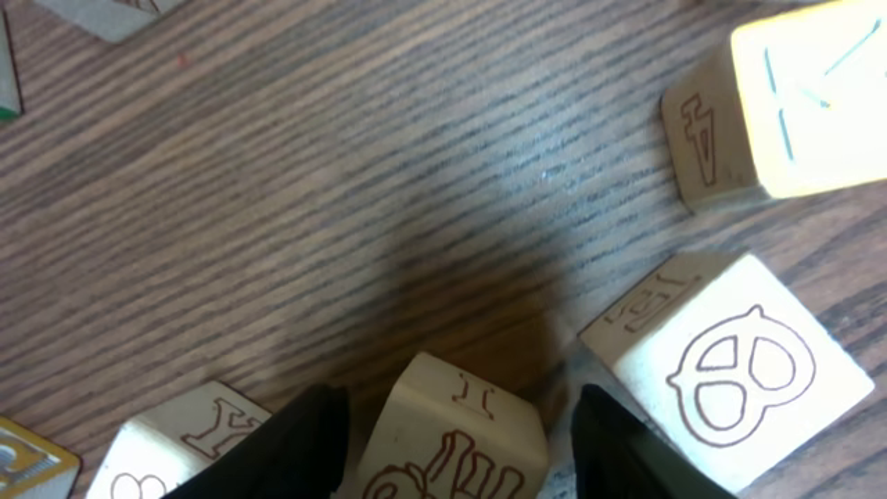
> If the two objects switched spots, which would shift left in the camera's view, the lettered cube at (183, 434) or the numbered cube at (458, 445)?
The numbered cube.
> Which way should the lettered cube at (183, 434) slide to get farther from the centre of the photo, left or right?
Left.
